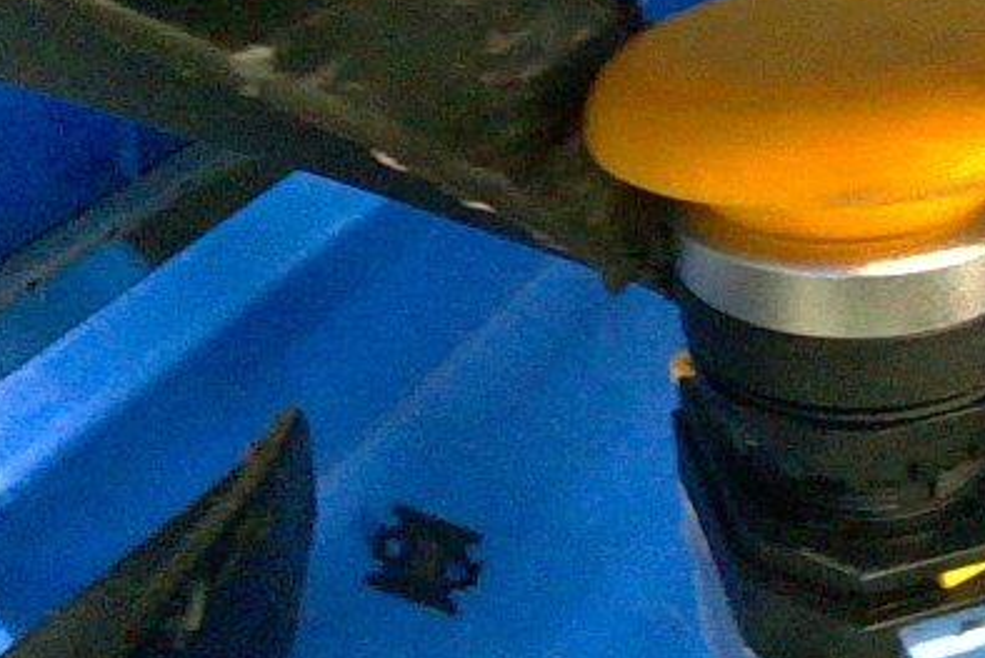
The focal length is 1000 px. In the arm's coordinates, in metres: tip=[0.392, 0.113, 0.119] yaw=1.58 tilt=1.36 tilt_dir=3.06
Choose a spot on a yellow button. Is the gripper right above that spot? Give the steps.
Yellow button: pixel (851, 101)
Going straight down, the gripper lands at: (666, 476)
Offset right in the picture ≈ -0.013 m (measured in the arm's xy plane; from this camera angle, the point appears right of the landing spot)
Offset up in the picture ≈ -0.007 m (measured in the arm's xy plane; from this camera angle, the point appears above the landing spot)
Picture right, in the arm's axes = (cos(yaw), sin(yaw)) = (cos(1.58), sin(1.58)) = (-0.009, 1.000)
Picture up, in the arm's axes = (-sin(yaw), cos(yaw)) = (-1.000, -0.009)
Move = offset right × picture right + offset up × picture up = -0.013 × (-0.009, 1.000) + (-0.007) × (-1.000, -0.009) = (0.007, -0.013) m
New position = tip + move = (0.392, 0.113) + (0.007, -0.013) = (0.399, 0.100) m
Length of the move = √(0.007² + (-0.013)²) = 0.015 m
Lined up (within 0.02 m)? 0.015 < 0.02, so yes
